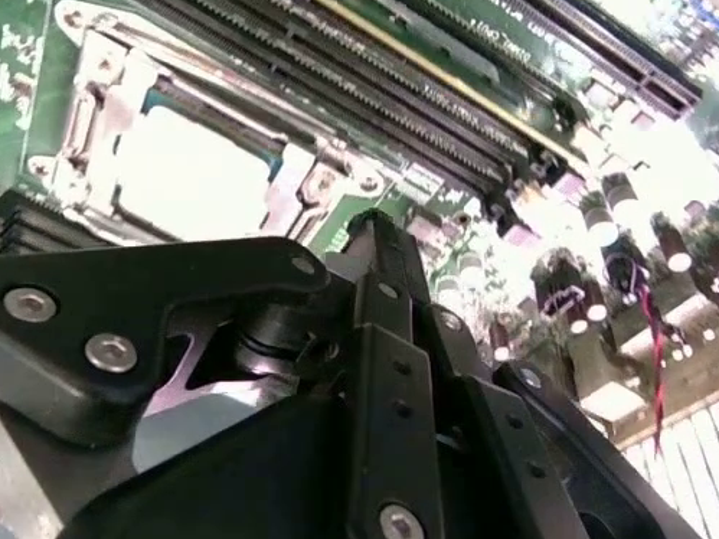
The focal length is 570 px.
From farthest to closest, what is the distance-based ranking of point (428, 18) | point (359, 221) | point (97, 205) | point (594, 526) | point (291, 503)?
point (97, 205), point (359, 221), point (428, 18), point (594, 526), point (291, 503)

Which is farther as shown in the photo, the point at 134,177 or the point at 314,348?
the point at 134,177

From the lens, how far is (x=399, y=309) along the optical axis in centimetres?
12.1

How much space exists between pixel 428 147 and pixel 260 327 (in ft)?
0.272

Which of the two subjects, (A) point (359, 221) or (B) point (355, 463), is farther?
(A) point (359, 221)

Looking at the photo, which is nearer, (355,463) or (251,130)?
(355,463)

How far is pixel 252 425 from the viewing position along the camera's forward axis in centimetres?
7.9

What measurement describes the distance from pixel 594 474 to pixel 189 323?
0.077 meters

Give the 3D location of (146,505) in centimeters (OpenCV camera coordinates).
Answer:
(-2.3, 2.6, 6.0)

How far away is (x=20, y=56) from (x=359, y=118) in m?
0.102

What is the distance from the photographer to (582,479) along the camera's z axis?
0.105 meters

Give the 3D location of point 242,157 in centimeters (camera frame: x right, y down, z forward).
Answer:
(-3.5, -3.3, 17.0)

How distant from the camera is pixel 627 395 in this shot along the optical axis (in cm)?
19.0

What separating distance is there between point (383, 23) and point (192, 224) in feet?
0.320

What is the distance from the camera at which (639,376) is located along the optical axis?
194mm

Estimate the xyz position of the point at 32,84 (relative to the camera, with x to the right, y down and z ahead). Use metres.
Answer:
(-0.099, -0.056, 0.170)

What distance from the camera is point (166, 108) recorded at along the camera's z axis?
0.162 meters

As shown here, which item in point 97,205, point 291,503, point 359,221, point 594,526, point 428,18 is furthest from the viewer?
point 97,205

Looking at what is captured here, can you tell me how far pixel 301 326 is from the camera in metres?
0.112

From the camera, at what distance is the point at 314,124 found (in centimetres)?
16.7

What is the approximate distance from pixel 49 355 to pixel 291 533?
3.7 cm

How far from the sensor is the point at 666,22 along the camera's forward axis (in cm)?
14.2
